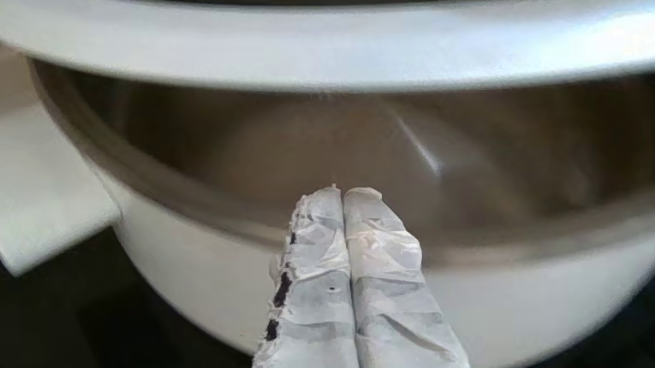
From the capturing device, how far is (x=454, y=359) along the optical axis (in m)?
0.087

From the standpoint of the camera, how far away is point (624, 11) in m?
0.127

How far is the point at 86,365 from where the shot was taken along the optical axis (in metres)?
0.242

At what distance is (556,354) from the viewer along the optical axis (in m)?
0.261

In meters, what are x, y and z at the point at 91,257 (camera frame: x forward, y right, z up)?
(0.281, -0.124, -0.038)

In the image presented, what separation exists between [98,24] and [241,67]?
0.041 m

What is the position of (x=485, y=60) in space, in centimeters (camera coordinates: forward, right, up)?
(11.9, 3.2, 2.5)

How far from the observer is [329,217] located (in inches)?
4.76

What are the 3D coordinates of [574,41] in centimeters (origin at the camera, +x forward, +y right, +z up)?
(12.2, 5.1, 2.9)

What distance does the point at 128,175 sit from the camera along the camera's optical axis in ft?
0.560

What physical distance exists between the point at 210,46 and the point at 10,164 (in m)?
0.117

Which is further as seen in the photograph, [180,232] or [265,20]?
[180,232]

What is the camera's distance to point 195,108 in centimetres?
33.3

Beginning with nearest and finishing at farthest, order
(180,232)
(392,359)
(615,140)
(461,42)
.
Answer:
(392,359)
(461,42)
(180,232)
(615,140)

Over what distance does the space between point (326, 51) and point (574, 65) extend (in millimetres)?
51

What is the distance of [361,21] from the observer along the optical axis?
0.125m

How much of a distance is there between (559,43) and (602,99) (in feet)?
0.723

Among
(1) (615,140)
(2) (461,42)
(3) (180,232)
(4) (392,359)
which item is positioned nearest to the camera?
(4) (392,359)

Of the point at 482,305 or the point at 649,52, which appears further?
the point at 482,305

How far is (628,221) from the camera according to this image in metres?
0.168

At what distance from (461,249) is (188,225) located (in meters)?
0.081

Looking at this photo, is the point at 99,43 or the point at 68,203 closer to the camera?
the point at 99,43

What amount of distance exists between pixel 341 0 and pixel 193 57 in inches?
1.43
